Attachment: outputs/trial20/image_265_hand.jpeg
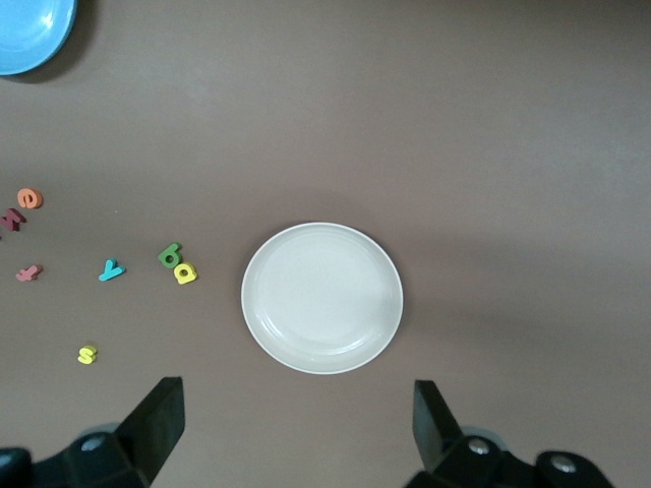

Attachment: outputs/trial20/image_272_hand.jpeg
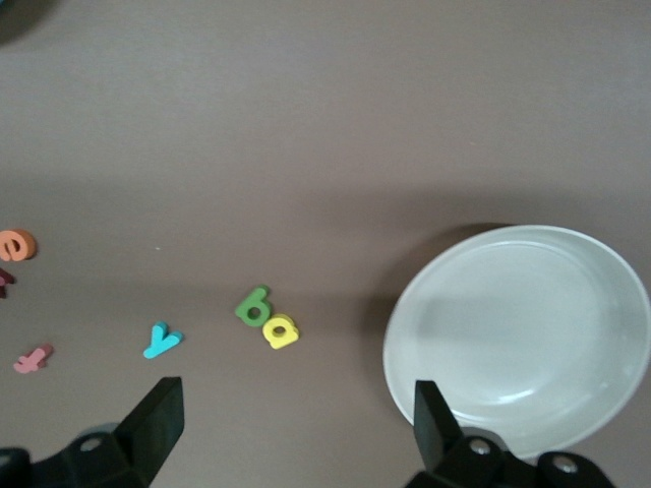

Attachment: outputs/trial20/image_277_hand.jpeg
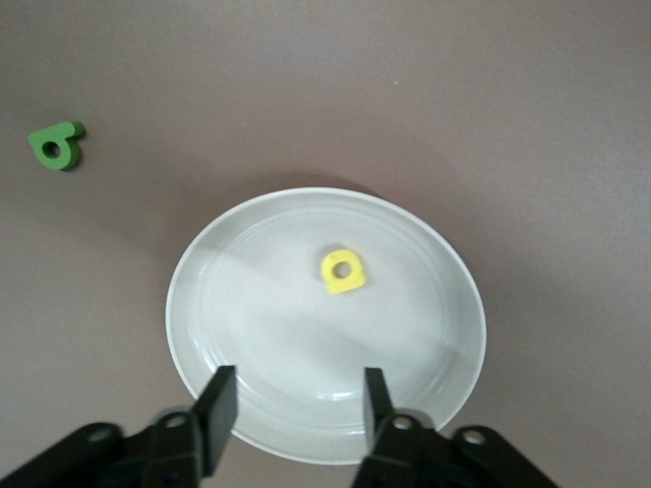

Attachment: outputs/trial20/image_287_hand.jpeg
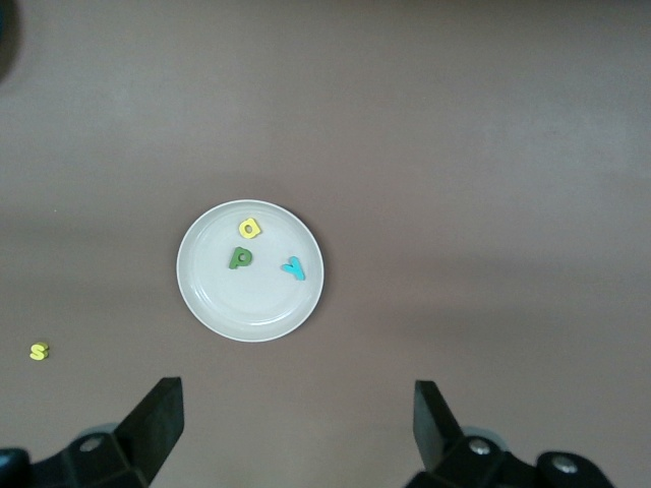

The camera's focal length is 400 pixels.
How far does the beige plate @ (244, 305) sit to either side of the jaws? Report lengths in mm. left 104 millimeters
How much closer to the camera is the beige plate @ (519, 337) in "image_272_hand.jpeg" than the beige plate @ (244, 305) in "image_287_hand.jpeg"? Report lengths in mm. 247 millimeters
